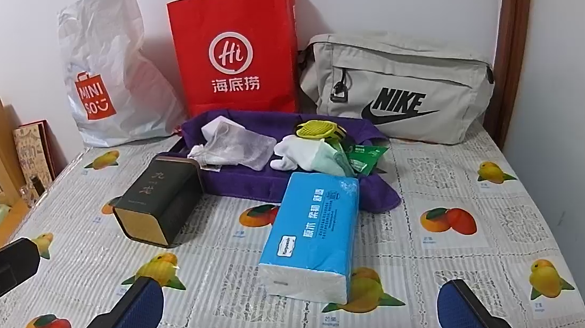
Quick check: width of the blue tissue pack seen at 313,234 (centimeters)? 8.9 centimetres.
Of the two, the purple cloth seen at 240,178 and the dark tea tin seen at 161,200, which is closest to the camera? The dark tea tin.
